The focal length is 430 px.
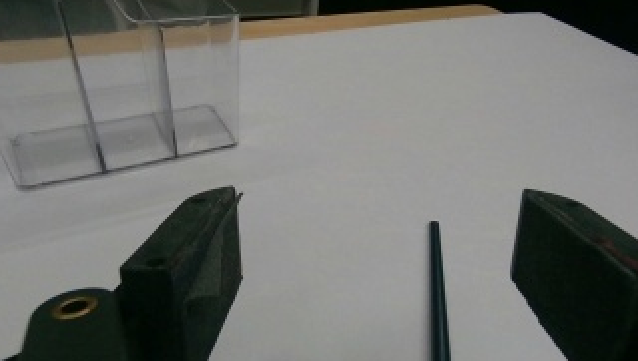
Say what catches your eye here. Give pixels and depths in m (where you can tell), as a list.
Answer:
- stick (435, 322): 0.196 m
- clear organizer (92, 68)

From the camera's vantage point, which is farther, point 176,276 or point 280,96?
point 280,96

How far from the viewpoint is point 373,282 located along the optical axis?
21.4 centimetres

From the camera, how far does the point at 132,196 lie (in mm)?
243

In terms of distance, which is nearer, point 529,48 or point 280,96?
point 280,96

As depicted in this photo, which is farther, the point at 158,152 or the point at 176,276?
the point at 158,152

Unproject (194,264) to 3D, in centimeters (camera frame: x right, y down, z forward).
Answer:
(-2.1, 1.4, 7.4)

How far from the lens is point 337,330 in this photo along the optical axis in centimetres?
19.0

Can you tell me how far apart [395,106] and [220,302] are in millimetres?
307

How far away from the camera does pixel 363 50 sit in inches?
17.86

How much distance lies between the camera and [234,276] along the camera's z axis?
0.09m

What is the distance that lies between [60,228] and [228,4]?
0.15 m

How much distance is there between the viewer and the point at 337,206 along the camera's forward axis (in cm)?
25.7

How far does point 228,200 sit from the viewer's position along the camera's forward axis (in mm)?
93

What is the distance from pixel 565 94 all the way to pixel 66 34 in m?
0.43

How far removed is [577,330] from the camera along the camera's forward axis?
0.247 feet

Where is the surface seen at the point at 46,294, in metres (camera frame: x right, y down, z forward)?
(-0.118, 0.049, 0.189)

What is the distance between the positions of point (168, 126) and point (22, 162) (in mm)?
75
